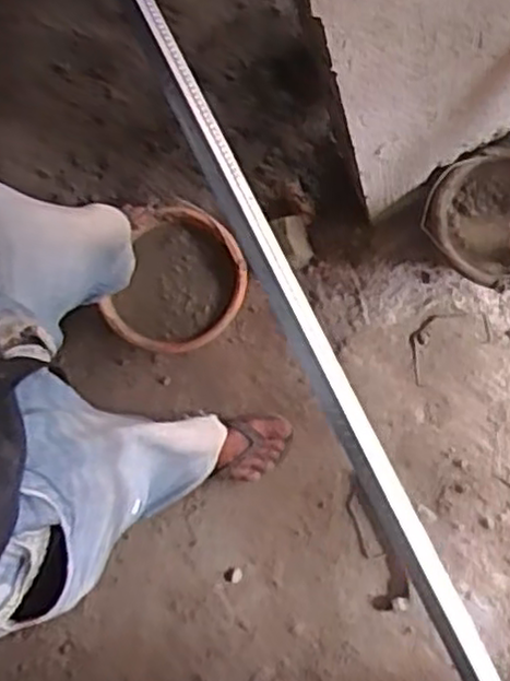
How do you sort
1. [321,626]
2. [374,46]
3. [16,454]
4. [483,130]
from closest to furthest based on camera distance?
1. [16,454]
2. [374,46]
3. [483,130]
4. [321,626]

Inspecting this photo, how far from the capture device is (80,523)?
676mm

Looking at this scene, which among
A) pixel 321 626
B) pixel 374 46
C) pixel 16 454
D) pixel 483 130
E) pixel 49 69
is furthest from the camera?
pixel 49 69

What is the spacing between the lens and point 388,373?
1.39 m

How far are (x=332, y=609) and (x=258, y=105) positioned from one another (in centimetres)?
91.6

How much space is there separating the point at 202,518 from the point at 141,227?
506 millimetres

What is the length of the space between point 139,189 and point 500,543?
0.93 metres

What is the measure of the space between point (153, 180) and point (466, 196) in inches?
24.19

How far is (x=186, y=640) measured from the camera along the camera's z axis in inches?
54.97

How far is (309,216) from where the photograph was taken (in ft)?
4.49

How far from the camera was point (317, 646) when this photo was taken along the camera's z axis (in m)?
1.34

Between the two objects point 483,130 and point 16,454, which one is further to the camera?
point 483,130

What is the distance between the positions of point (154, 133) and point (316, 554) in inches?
32.33

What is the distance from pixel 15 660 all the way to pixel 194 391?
1.609 ft

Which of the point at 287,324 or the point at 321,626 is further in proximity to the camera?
the point at 321,626

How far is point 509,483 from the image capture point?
1311 millimetres

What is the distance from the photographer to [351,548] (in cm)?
133.7

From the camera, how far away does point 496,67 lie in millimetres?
906

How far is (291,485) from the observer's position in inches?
53.93

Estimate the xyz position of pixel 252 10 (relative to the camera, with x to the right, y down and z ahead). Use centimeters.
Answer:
(-1.1, -67.6, 145.8)

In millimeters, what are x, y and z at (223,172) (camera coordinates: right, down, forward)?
(-23, -127, 556)

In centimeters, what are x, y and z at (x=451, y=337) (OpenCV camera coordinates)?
(36.1, -0.8, 135.4)

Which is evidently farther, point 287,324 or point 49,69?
point 49,69
